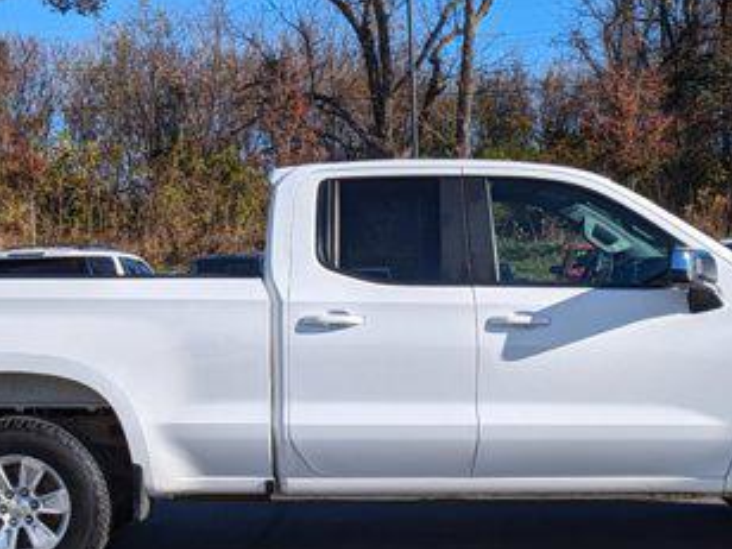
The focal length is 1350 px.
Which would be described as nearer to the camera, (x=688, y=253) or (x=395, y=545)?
(x=688, y=253)

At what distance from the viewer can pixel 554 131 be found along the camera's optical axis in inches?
2021

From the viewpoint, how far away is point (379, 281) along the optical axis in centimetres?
662

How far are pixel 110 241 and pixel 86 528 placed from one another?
3188 centimetres

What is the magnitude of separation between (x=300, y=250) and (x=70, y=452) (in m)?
1.49

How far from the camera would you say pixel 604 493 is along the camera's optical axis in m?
6.60

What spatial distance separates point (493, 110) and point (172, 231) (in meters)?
19.3

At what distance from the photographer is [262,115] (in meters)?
43.3

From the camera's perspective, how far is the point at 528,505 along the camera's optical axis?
28.5 feet

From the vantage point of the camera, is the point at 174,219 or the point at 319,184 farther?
the point at 174,219

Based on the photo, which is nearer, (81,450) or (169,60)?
(81,450)

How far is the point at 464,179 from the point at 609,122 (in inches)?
1508

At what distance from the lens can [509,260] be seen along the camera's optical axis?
6705mm

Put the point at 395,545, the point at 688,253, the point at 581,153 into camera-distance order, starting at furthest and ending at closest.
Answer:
the point at 581,153 → the point at 395,545 → the point at 688,253

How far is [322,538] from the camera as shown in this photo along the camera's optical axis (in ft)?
25.8

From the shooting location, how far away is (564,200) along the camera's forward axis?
685 cm

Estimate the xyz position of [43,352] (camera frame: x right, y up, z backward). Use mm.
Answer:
(-1552, -379, -6516)

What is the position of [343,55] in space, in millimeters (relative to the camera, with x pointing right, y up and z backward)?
(-812, 7814, -49323)

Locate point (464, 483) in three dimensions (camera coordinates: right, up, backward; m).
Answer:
(0.48, -1.02, -6.55)

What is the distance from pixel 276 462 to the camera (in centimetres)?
654

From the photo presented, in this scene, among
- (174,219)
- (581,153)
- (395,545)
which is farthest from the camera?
(581,153)

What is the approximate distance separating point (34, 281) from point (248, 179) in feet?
108

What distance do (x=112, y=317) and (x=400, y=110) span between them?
39.5 meters
